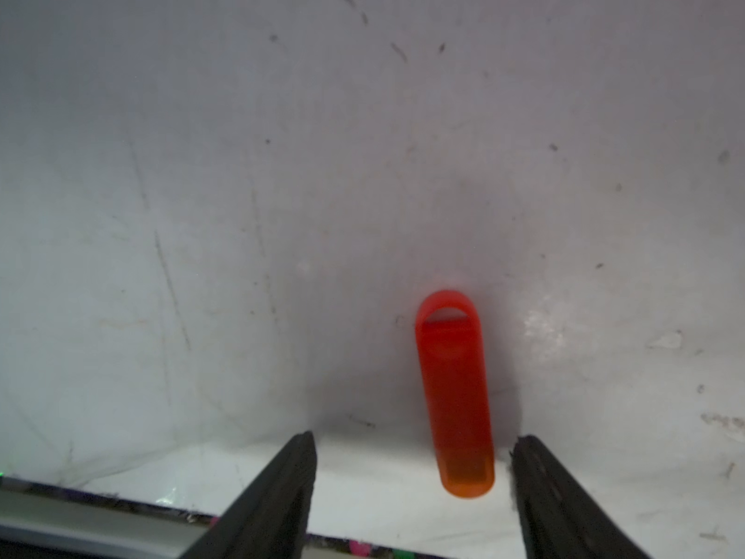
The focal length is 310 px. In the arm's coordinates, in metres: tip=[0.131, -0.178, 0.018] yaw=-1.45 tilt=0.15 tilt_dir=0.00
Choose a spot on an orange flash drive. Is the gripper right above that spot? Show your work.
Orange flash drive: pixel (456, 396)
Where the gripper would land: (419, 436)
Error right in the picture ≈ 0.011 m
Error up in the picture ≈ 0.021 m
Picture right, in the arm's axes = (cos(yaw), sin(yaw)) = (cos(-1.45), sin(-1.45)) = (0.121, -0.993)
Picture up, in the arm's axes = (-sin(yaw), cos(yaw)) = (0.993, 0.121)
Move = error right × picture right + error up × picture up = 0.011 × (0.121, -0.993) + 0.021 × (0.993, 0.121) = (0.022, -0.008) m
Goal = tip + move = (0.131, -0.178) + (0.022, -0.008) = (0.153, -0.186) m
Length of the move = √(0.022² + (-0.008)²) = 0.023 m
Lined up (within 0.02 m)? 0.023 ≥ 0.02, so no
